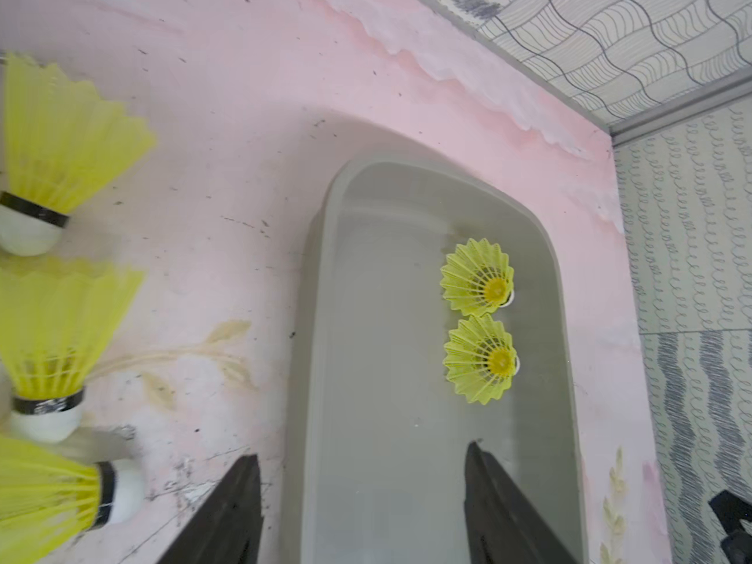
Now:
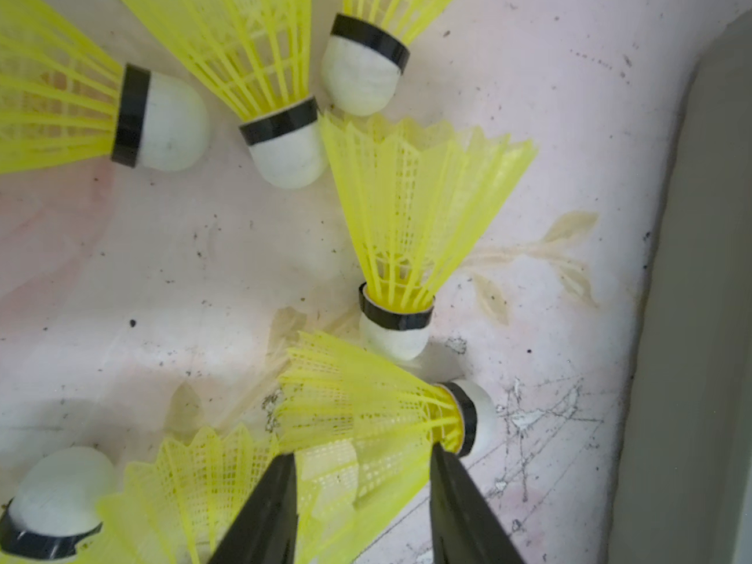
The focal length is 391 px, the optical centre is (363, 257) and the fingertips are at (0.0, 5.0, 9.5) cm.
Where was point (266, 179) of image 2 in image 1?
out of view
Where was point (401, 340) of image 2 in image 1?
[40, 423]
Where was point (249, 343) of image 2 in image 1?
out of view
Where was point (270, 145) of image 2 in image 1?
out of view
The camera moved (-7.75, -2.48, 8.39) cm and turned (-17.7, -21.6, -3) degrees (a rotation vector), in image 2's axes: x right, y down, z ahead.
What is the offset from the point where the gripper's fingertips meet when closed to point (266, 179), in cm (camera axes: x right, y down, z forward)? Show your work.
Same point in image 1: out of view, so can't triangulate
Depth by eye ~ 12.4 cm
Right of the camera ~ -3.1 cm
Down from the camera ~ -2.3 cm
Offset = (right, down, depth) - fingertips = (-3.1, -2.3, 12.4) - (0.0, 5.0, 9.5) = (-3.1, -7.3, 2.9) cm
Between the fingers? no
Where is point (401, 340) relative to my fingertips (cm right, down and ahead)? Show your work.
Same point in image 1: (40, 423)
Lens distortion: small
Without the rotation = (40, 423) rotated by (17.7, 21.6, 3) degrees = (245, 266)
Shift in x = 245 - 401 = -156 px
Pixels from centre = 245 - 363 = -118 px
Depth = (focal length * move right - pixels from centre * move ahead) / shift = (391 * (-7.75) - (-118) * 8.39) / (-156) = (-3030.25 - (-990.02)) / (-156) = -2040.23 / (-156) = 13.1 cm
Right of the camera ~ 1.3 cm
Down from the camera ~ 2.6 cm
Offset = (right, down, depth) - fingertips = (1.3, 2.6, 13.1) - (0.0, 5.0, 9.5) = (1.3, -2.4, 3.6) cm
Between the fingers? no
